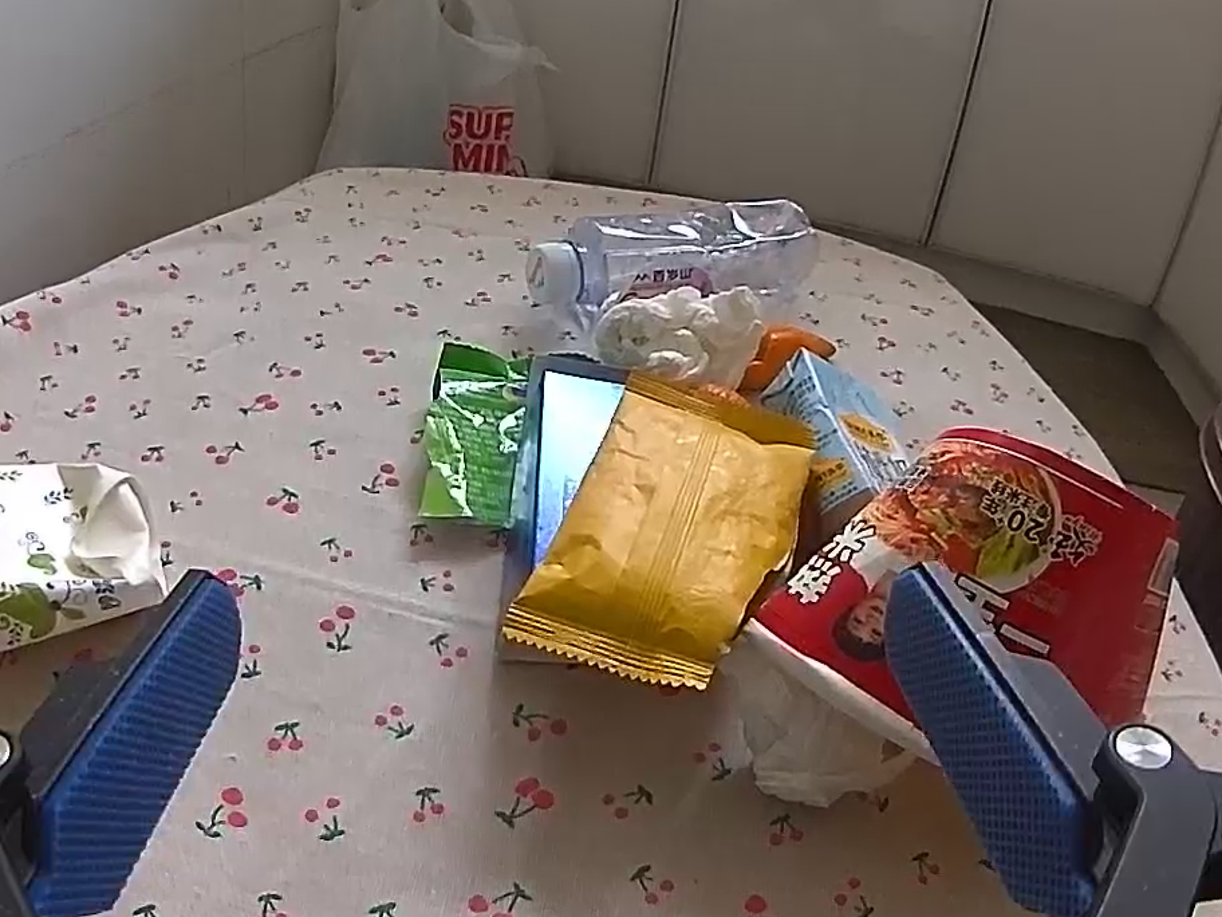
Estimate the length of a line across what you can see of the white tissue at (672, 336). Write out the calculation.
Real size ≈ 7.4 cm
Edge pixels: (594, 336), (761, 336)
Size in the image = 761 - 594 = 167 px
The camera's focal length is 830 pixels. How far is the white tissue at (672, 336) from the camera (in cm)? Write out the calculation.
Depth = focal length * real size / size in the image = 830 * 7.4 / 167 = 36.8 cm
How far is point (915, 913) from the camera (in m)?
0.182
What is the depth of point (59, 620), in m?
0.210
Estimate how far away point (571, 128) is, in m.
1.090
